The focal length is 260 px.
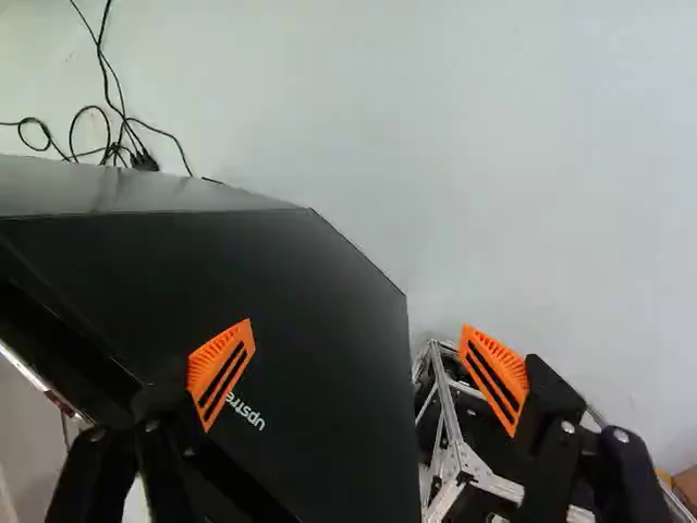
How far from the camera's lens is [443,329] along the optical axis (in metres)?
0.94

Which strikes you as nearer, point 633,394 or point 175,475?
point 175,475

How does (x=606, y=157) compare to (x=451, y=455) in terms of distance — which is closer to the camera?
(x=451, y=455)

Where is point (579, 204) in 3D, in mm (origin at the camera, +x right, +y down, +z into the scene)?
(694, -211, 790)

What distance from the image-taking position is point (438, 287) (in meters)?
0.92

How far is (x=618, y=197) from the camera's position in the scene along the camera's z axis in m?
0.77

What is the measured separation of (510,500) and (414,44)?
44.37 inches

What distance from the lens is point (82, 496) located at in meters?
0.08

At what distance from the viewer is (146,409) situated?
101 mm

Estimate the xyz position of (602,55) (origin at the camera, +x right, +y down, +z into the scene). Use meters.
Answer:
(0.698, -0.615, 0.693)

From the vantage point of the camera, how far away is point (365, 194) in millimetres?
883

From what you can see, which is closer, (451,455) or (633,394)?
(451,455)

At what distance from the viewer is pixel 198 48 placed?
0.85 metres

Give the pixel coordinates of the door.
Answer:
(295, 283)

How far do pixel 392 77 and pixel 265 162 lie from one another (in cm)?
49.7

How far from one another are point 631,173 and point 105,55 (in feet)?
5.97

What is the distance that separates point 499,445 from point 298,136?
3.368 ft

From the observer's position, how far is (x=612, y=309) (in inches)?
33.03
